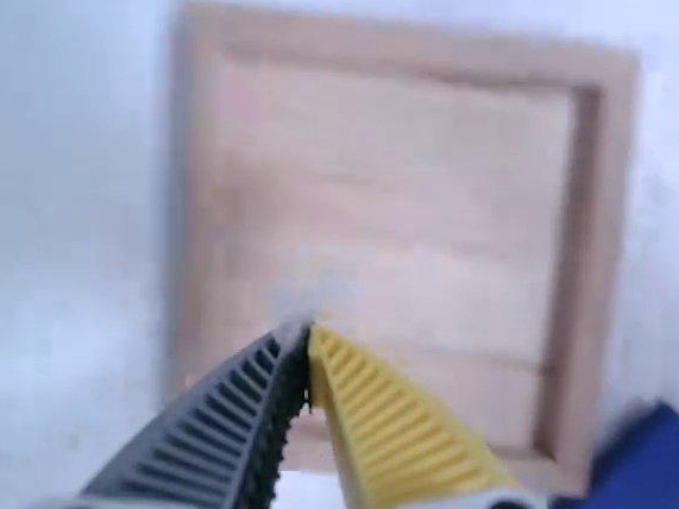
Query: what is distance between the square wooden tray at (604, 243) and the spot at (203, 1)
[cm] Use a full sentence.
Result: Between the square wooden tray at (604, 243) and the spot at (203, 1), the distance is 13 cm.
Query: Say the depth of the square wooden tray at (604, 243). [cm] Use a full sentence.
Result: Looking through the camera, the square wooden tray at (604, 243) is about 16 cm away.
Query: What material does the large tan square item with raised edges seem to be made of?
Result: Wood
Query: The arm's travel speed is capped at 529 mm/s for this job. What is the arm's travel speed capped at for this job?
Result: 529 mm/s
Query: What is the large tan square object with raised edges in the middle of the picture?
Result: A shallow tray
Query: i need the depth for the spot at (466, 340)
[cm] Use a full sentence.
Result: Measured from the camera, the spot at (466, 340) is 16 cm away.
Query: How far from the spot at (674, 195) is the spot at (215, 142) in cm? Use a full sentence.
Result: The vector from the spot at (215, 142) to the spot at (674, 195) has a length of 13 cm.
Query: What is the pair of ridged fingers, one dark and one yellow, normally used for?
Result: Gripping and picking up objects
